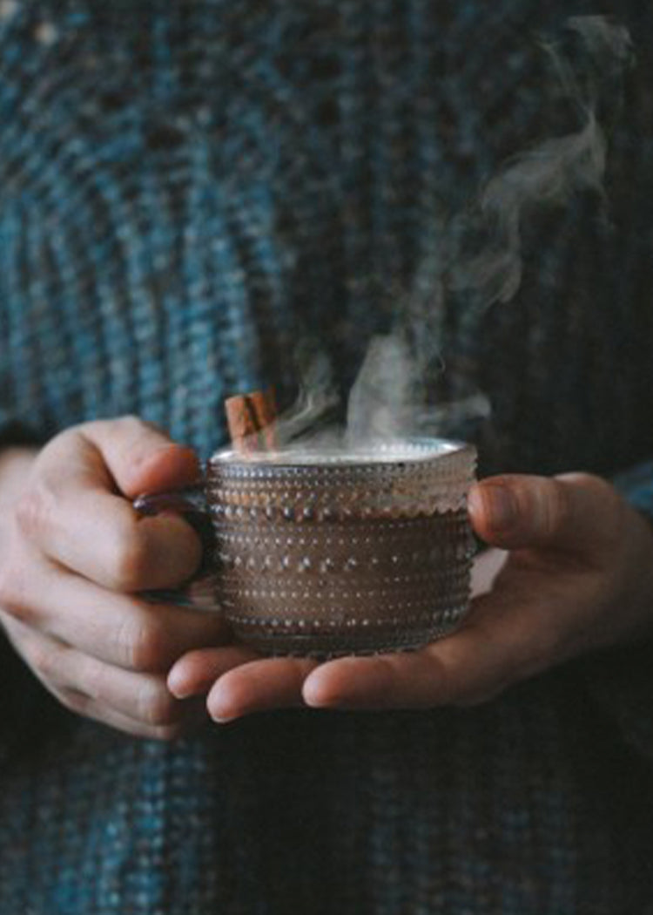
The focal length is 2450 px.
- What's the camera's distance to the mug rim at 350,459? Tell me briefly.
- The depth of the mug rim at 350,459 is 0.847 meters.
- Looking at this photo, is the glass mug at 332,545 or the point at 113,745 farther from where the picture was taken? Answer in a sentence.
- Comparing how far the glass mug at 332,545 and the point at 113,745 are from the camera, the farther is the point at 113,745.
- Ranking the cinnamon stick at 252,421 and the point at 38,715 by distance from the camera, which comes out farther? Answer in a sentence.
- Of the cinnamon stick at 252,421 and the point at 38,715, the more remote from the camera is the point at 38,715.
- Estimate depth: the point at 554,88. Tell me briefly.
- The camera depth at the point at 554,88 is 1.028 meters.
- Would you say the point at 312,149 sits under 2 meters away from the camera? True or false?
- true
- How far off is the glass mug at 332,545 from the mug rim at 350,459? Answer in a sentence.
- The glass mug at 332,545 lies at a distance from the mug rim at 350,459 of about 0.045 meters.
